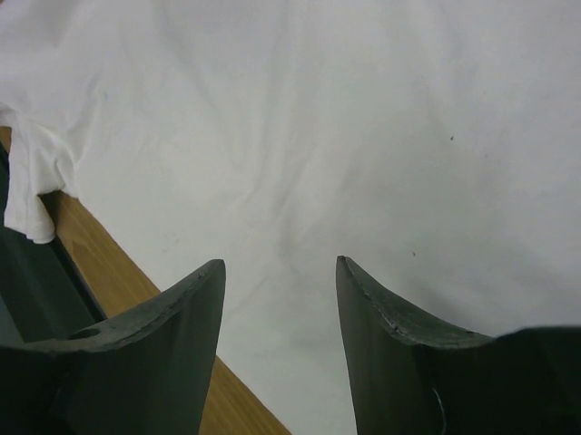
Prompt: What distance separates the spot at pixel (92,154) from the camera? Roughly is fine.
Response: 35 cm.

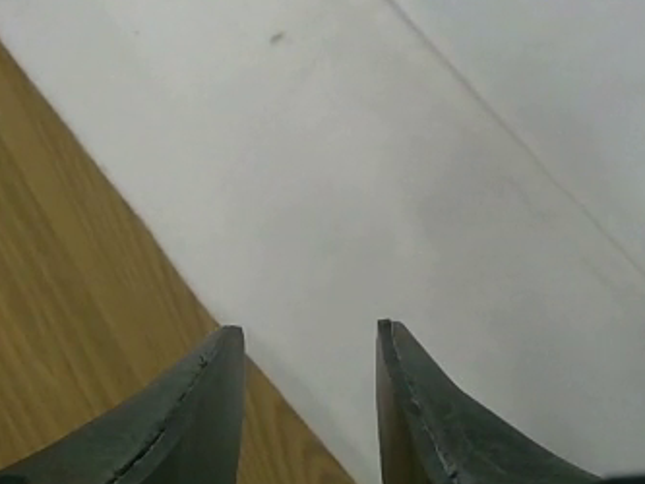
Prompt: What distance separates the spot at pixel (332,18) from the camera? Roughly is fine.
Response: 24 cm.

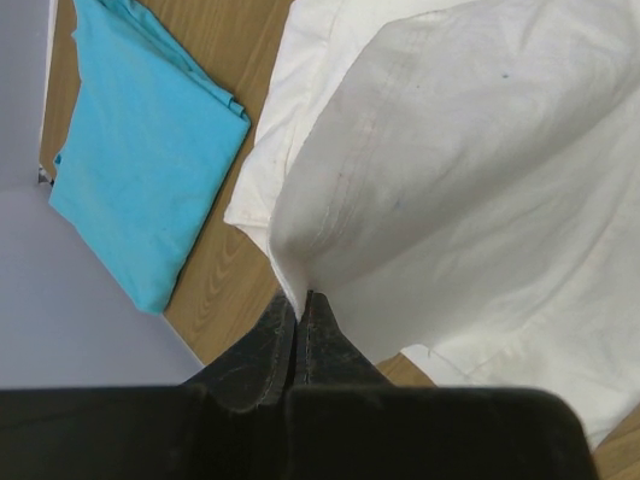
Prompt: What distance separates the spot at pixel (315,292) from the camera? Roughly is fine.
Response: 14 cm.

